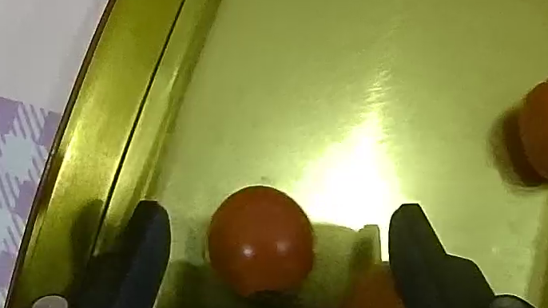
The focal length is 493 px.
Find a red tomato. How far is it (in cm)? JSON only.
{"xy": [260, 242], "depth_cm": 12.2}
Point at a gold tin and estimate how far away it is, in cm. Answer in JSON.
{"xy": [130, 38], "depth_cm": 13.9}
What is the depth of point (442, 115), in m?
0.16
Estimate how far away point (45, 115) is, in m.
0.16
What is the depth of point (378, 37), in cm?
17.2
